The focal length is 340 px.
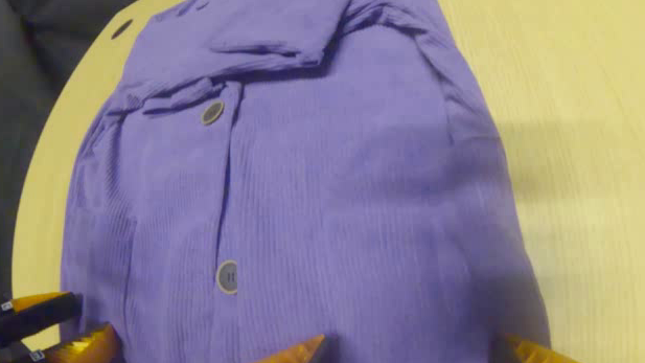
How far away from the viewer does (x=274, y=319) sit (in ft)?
0.51

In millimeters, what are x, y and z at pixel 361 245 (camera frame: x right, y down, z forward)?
(18, 35, 158)

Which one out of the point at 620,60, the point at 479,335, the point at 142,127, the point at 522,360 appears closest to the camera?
the point at 522,360

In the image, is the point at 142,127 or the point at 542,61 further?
the point at 142,127

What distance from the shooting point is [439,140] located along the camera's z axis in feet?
0.55

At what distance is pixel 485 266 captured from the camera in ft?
0.42

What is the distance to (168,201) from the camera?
219 mm

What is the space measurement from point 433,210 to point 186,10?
18.80 inches

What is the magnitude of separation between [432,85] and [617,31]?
0.17m

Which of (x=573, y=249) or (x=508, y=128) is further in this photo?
(x=508, y=128)

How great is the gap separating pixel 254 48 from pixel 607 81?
0.24m

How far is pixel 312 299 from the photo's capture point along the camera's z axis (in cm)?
15.5

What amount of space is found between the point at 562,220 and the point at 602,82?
0.375ft

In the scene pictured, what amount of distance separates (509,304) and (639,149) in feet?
0.42

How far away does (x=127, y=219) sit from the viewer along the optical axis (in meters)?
0.23

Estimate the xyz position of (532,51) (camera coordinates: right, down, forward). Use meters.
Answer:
(0.134, -0.104, 0.177)

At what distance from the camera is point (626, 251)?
110mm

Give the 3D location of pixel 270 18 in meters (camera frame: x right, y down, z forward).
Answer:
(-0.052, -0.152, 0.248)

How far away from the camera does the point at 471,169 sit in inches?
5.85

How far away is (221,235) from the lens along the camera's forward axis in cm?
19.0

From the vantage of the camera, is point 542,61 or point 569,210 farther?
point 542,61

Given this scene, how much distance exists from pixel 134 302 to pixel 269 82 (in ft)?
0.66

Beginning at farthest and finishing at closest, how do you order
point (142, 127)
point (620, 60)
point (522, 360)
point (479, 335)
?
point (142, 127) > point (620, 60) > point (479, 335) > point (522, 360)
